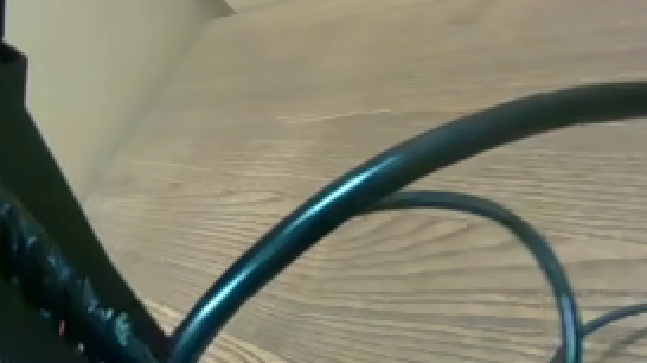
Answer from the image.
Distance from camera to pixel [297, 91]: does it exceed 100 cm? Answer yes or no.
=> no
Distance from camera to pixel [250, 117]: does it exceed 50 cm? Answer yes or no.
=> yes
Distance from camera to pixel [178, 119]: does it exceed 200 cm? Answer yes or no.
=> no
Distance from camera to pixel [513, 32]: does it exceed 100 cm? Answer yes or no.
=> no
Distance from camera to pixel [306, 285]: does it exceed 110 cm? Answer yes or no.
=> no
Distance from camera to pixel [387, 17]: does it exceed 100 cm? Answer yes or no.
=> no
